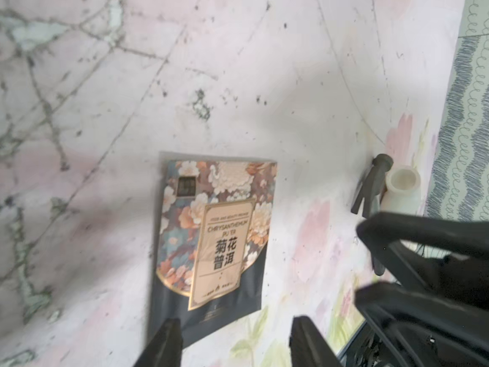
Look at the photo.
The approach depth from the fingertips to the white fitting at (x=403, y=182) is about 22.1 cm.
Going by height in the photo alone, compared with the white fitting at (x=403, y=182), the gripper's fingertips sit lower.
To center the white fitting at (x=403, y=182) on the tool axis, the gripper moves 19.0 cm right and 6.6 cm down.
